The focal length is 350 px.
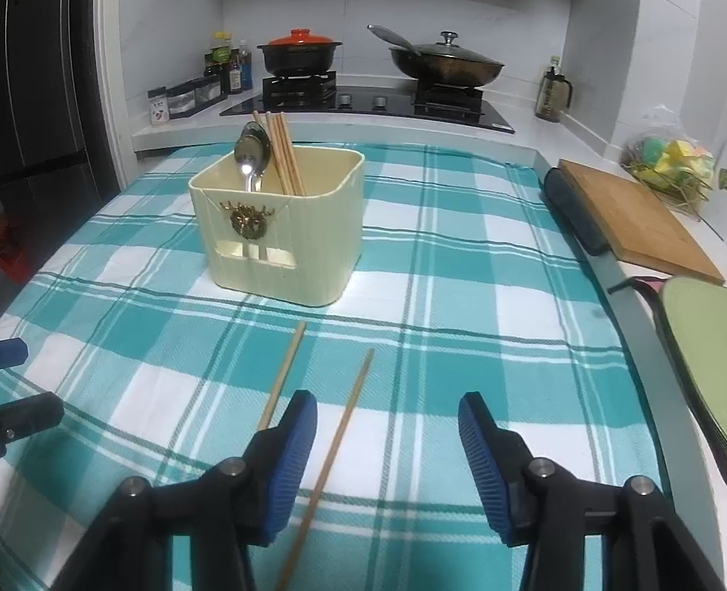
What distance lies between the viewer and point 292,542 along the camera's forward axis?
19.3 centimetres

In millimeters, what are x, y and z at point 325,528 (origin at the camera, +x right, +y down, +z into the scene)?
(-29, 158, 203)

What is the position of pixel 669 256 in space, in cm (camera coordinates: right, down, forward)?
(39.2, -5.4, 32.6)

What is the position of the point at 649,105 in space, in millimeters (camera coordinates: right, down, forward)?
(691, -480, 557)

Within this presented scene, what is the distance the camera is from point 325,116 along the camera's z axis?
0.74 meters

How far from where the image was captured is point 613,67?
1.954 feet

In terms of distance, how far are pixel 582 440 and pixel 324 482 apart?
216 mm

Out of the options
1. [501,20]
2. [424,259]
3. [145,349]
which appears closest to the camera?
[145,349]

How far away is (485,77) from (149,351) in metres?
0.94

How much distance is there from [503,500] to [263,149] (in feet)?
1.32

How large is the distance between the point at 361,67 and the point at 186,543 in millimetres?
1348

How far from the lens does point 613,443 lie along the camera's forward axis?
235 mm

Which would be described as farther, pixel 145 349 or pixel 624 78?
pixel 624 78

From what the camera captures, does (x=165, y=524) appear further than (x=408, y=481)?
No

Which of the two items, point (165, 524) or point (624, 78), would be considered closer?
point (165, 524)

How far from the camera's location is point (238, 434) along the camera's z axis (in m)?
0.25

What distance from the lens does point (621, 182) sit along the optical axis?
0.51m

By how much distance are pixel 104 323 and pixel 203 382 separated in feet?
0.57

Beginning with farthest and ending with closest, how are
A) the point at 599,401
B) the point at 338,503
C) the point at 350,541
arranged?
the point at 599,401 > the point at 338,503 > the point at 350,541

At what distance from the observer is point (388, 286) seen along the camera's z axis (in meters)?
0.39

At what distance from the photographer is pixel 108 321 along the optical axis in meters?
0.34

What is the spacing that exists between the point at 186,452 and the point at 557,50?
4.723 ft

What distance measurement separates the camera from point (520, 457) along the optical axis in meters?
0.08
